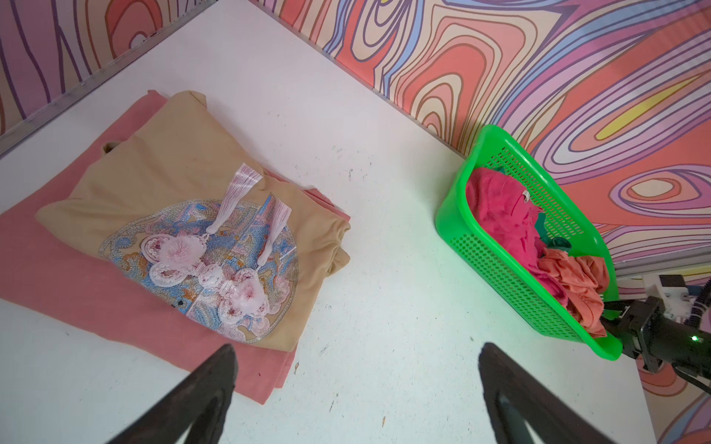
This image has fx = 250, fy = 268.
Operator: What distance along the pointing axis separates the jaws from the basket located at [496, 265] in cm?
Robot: Approx. 26.3 centimeters
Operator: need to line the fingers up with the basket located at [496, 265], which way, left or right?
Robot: Right
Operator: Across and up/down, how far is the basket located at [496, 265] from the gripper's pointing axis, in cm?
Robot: 22.8 centimeters right, 15.4 centimeters down
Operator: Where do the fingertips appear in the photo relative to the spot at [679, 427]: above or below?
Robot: Above
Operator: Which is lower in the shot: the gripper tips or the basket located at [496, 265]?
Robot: The gripper tips
